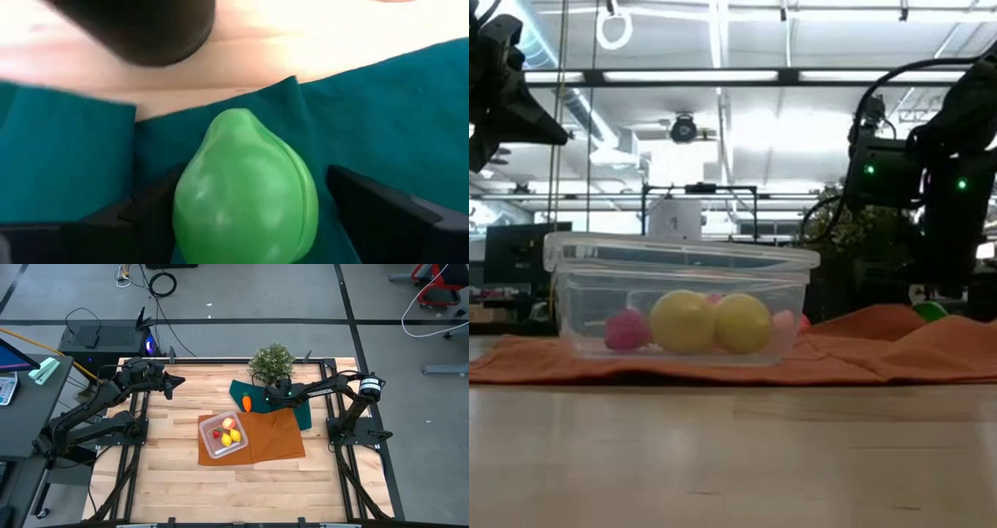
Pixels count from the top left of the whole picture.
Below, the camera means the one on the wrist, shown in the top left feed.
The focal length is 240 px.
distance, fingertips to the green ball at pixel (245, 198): 4.1 cm
